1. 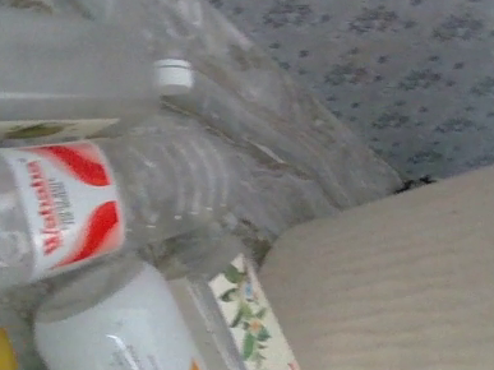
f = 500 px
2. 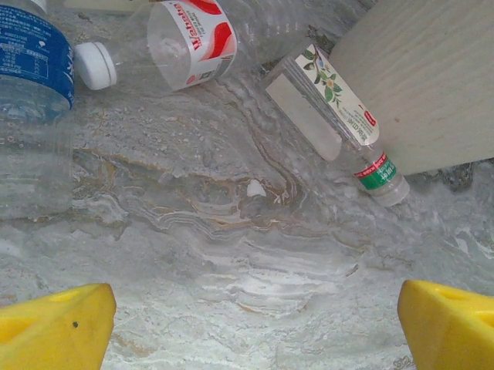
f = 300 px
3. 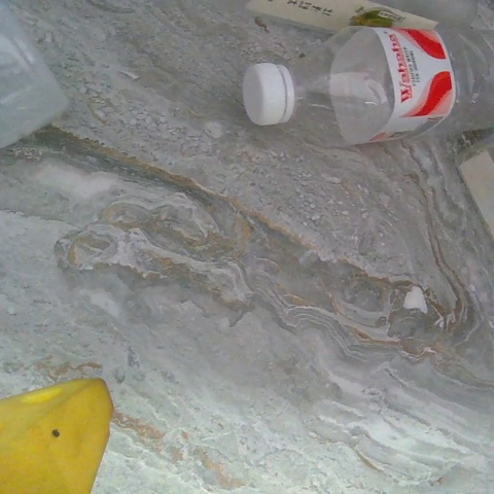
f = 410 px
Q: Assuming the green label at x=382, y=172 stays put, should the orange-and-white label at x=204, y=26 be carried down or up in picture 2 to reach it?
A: down
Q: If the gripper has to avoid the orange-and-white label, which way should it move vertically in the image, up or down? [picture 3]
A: down
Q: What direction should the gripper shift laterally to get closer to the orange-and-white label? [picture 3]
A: right
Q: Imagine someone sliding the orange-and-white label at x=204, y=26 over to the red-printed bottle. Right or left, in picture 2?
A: right
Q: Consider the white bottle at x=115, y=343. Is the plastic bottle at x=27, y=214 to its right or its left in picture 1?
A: left
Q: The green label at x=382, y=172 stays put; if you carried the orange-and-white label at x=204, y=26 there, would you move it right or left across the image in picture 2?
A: right
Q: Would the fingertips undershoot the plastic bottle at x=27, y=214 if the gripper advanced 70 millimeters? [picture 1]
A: Yes
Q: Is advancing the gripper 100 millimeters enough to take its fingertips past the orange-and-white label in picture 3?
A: No
